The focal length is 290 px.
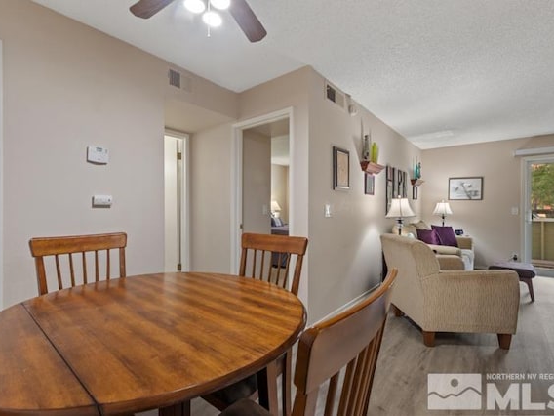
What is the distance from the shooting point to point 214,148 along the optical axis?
11.1 ft

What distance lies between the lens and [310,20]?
198 cm

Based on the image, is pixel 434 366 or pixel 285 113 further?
pixel 285 113

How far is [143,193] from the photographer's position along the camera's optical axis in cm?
234

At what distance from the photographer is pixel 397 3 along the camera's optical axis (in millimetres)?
1822

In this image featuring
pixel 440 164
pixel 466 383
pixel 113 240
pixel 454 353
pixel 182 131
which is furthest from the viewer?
pixel 440 164

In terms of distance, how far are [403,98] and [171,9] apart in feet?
8.62

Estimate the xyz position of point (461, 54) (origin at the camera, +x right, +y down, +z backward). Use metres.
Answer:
(1.52, -1.27, -2.42)

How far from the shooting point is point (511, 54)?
2424 millimetres

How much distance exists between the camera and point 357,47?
232 cm

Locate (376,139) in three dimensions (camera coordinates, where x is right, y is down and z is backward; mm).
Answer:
(1389, -961, -4046)

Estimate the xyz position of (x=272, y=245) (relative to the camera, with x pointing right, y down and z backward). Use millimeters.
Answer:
(-29, 222, -1692)

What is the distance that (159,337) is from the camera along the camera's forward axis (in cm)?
80

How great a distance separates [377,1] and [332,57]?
0.68 m

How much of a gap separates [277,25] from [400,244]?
2.04 m

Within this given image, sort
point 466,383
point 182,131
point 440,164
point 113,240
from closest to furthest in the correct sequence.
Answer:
point 113,240 → point 466,383 → point 182,131 → point 440,164

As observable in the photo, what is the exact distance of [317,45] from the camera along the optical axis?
7.49 ft

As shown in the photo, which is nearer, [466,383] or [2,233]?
[2,233]

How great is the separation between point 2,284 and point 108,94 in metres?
1.44

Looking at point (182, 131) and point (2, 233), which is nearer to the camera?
point (2, 233)

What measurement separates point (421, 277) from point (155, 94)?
2.73 m

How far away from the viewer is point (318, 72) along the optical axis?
2.71m

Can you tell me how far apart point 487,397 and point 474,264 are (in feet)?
14.9
